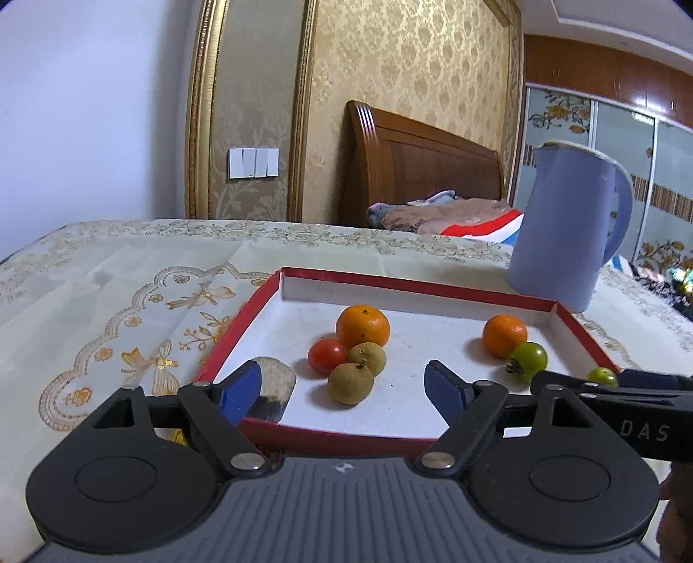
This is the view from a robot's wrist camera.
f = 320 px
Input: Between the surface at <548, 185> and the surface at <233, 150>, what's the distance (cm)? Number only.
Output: 80.9
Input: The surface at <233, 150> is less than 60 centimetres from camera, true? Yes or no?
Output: No.
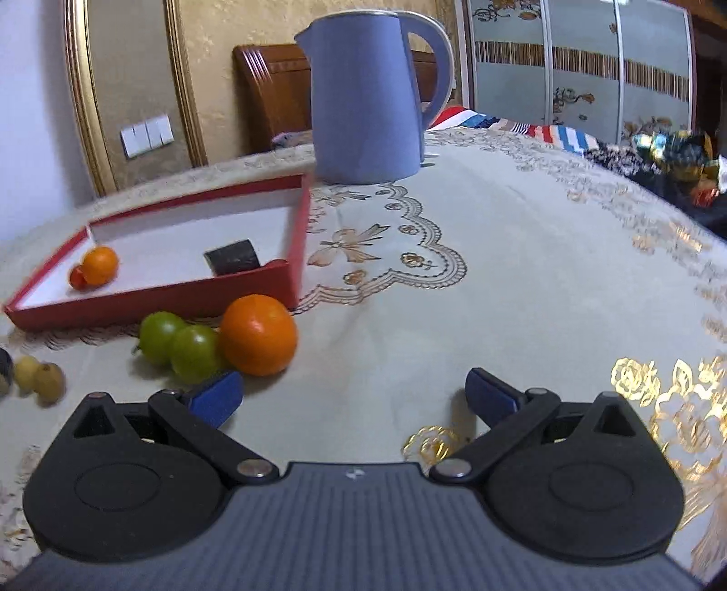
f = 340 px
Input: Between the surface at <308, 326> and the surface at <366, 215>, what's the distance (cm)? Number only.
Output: 16.3
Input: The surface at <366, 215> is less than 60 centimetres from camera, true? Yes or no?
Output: Yes.
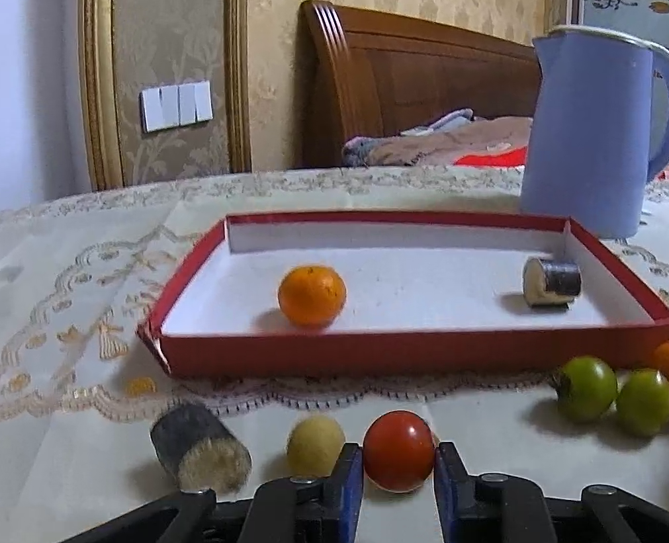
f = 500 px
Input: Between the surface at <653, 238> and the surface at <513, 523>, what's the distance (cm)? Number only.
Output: 54.5
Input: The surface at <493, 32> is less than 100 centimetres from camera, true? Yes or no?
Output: No.
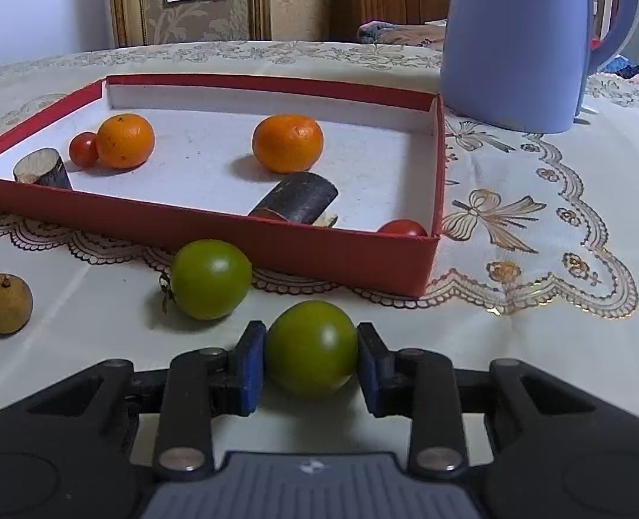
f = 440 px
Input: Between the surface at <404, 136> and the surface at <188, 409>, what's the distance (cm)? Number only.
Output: 30.0
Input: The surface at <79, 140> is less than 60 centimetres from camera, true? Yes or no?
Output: Yes.
